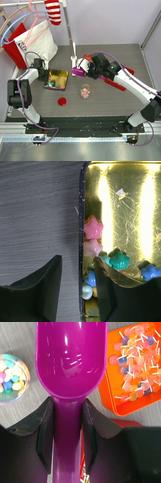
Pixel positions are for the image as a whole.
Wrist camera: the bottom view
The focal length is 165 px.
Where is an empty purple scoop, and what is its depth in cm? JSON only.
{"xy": [71, 344], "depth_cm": 15.6}
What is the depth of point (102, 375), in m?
0.132
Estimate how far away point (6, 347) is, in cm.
31.8
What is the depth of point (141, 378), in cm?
41.6
